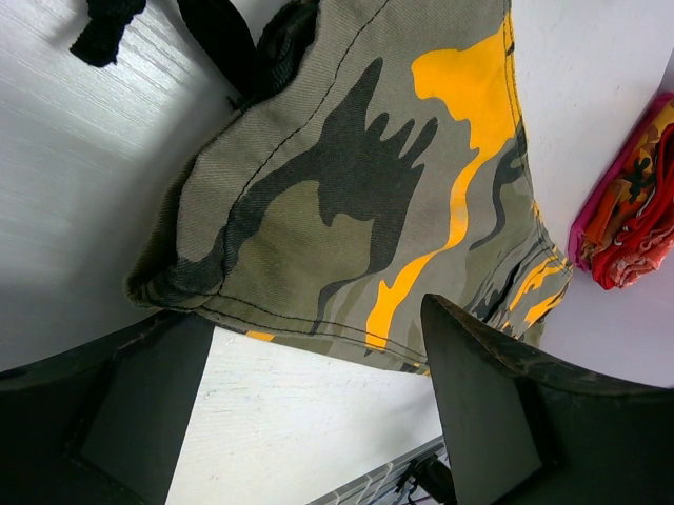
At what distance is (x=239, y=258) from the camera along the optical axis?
0.136 metres

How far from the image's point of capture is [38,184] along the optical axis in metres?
0.096

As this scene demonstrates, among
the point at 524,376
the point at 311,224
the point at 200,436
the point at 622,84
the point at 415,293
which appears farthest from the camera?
the point at 622,84

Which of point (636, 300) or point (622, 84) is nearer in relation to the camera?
point (622, 84)

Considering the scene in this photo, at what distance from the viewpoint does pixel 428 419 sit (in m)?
0.605

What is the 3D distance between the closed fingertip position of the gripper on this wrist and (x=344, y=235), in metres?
0.046

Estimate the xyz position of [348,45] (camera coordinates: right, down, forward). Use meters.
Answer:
(0.006, -0.065, 0.126)

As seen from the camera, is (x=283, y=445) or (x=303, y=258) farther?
(x=283, y=445)

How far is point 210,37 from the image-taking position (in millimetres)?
103

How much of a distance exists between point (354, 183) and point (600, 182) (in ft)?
2.255

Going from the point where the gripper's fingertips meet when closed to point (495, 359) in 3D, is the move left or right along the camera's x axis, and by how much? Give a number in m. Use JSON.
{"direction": "right", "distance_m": 0.040}

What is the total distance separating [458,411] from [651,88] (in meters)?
0.715

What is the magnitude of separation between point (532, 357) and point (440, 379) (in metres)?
0.039

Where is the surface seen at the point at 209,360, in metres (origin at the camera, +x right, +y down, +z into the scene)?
(-0.051, 0.044, 0.174)

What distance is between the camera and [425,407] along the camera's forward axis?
54.7cm

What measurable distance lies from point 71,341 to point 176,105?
7.6 cm

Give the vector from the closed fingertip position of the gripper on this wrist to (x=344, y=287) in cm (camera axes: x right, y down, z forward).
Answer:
(1.4, -0.1, 6.6)

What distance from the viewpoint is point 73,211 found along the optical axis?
105 millimetres

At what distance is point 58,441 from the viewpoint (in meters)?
0.068

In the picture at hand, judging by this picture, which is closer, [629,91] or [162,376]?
[162,376]

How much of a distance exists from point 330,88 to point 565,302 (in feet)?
3.382

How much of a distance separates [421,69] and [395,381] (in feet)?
0.952

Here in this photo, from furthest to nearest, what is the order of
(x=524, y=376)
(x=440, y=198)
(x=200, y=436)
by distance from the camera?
1. (x=440, y=198)
2. (x=200, y=436)
3. (x=524, y=376)

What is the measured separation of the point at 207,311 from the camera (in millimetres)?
131

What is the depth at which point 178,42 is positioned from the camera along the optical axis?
103 mm

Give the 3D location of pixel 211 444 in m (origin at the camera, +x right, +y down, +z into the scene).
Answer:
(-0.060, 0.096, 0.209)

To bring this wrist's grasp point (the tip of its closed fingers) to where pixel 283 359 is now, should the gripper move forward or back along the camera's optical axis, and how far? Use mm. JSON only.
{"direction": "forward", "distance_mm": 68}
